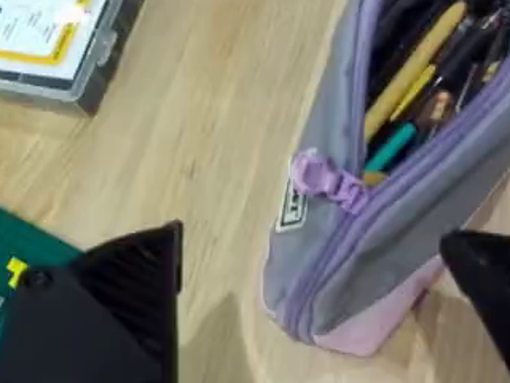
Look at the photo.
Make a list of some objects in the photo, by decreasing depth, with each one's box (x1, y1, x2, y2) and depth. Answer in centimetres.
1. pen: [363, 2, 467, 142], 30.6 cm
2. pen: [413, 91, 453, 147], 29.5 cm
3. pen: [365, 123, 416, 176], 28.9 cm

